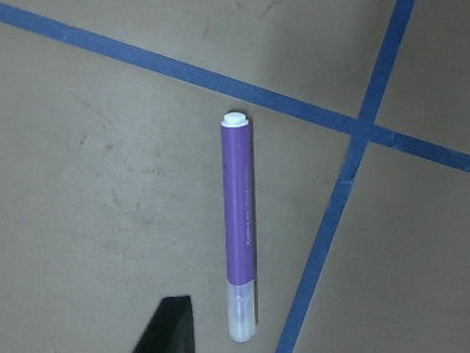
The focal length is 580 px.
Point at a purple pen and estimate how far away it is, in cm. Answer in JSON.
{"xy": [236, 130], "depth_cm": 31.4}
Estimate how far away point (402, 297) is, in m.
0.35
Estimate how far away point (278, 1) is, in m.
0.32
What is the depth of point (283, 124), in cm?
32.8
